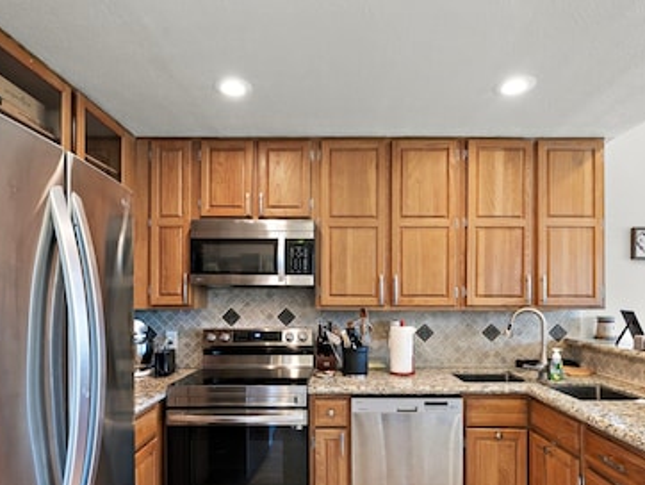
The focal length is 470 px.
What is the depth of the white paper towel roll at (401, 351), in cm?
301.2
